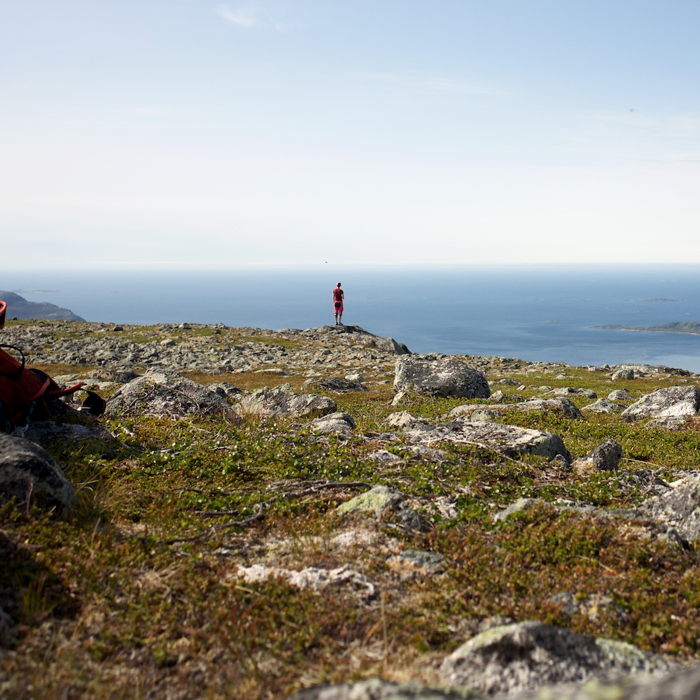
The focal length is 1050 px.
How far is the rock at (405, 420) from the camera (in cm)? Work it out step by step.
Opposite edges: (390, 414), (429, 429)
Real size ≈ 12.3 cm
Apparent size = √((429 − 390)² + (429 − 414)²) = 42 px
Distance = focal length × real size / apparent size = 1050 × 12.3 / 42 = 307.5 cm
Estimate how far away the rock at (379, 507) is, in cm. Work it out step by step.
Opposite edges: (339, 505), (430, 527)
Real size ≈ 19.6 cm
Apparent size = √((430 − 339)² + (527 − 505)²) = 94 px
Distance = focal length × real size / apparent size = 1050 × 19.6 / 94 = 218.9 cm
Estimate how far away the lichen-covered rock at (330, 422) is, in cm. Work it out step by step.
Opposite edges: (311, 422), (355, 424)
Real size ≈ 12.9 cm
Apparent size = √((355 − 311)² + (424 − 422)²) = 44 px
Distance = focal length × real size / apparent size = 1050 × 12.9 / 44 = 307.8 cm
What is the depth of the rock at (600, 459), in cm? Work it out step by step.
Opposite edges: (578, 473), (621, 445)
Real size ≈ 11.8 cm
Apparent size = √((621 − 578)² + (473 − 445)²) = 51 px
Distance = focal length × real size / apparent size = 1050 × 11.8 / 51 = 242.9 cm
